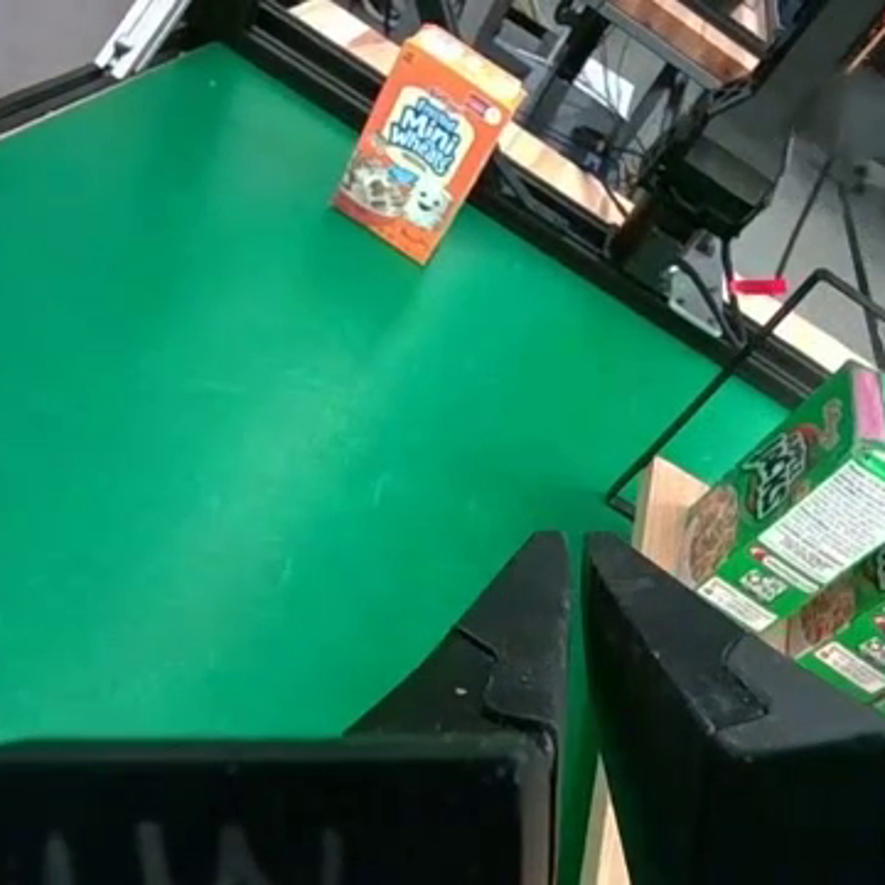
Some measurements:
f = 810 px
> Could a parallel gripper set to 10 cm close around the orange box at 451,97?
yes
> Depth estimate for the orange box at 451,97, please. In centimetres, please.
46.7 cm, roughly.
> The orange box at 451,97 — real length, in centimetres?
Around 12.5 cm, longest side.
